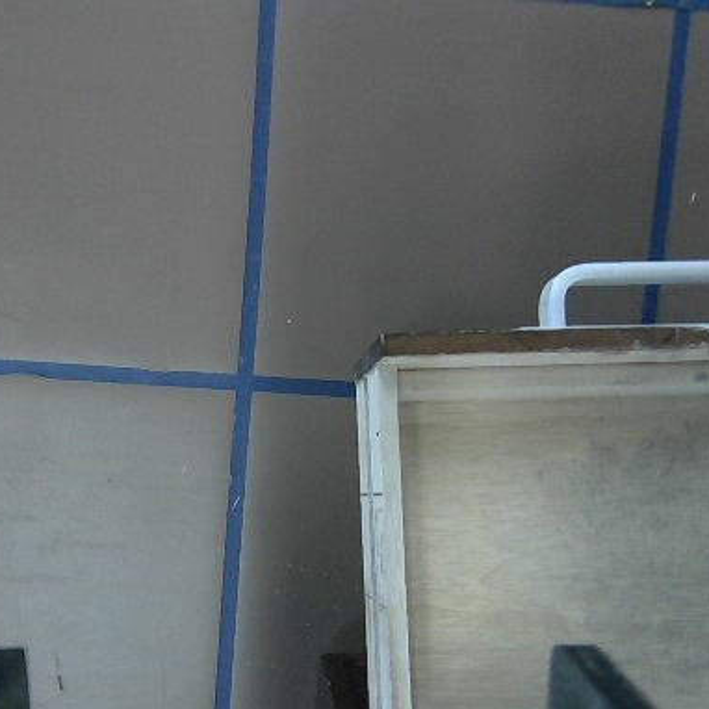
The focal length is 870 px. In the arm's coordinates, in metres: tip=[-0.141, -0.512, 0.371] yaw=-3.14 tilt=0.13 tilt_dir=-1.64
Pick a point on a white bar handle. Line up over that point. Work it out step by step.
White bar handle: pixel (663, 270)
Where the gripper would land: (254, 461)
Gap right in the picture ≈ 0.182 m
Gap up in the picture ≈ 0.096 m
Picture right, in the arm's axes = (cos(yaw), sin(yaw)) = (cos(-3.14), sin(-3.14)) = (-1.000, -0.002)
Picture up, in the arm's axes = (-sin(yaw), cos(yaw)) = (0.002, -1.000)
Move = gap right × picture right + gap up × picture up = 0.182 × (-1.000, -0.002) + 0.096 × (0.002, -1.000) = (-0.182, -0.096) m
Target = tip + move = (-0.141, -0.512) + (-0.182, -0.096) = (-0.323, -0.608) m
Length of the move = √((-0.182)² + (-0.096)²) = 0.206 m
Lined up before moving (within 0.02 m)? 0.206 ≥ 0.02, so no
